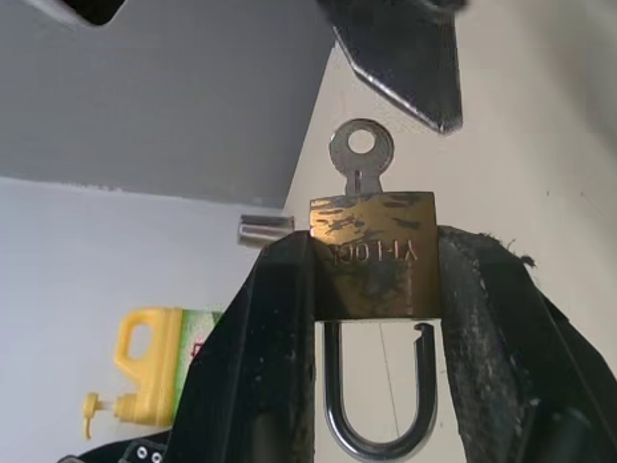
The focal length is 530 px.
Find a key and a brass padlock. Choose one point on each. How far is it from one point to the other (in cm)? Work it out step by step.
Key: at (362, 154), depth ≈ 11.0 cm
Brass padlock: at (372, 258), depth ≈ 9.1 cm
Gap across the image ≈ 2.0 cm
Depth gap = 11.0 - 9.1 = 1.9 cm
Total distance = √(gap across the image² + depth gap²) = √(2.0² + 1.9²) = 2.8 cm
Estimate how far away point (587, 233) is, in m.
0.178
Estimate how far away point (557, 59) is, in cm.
20.1
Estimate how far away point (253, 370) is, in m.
0.063
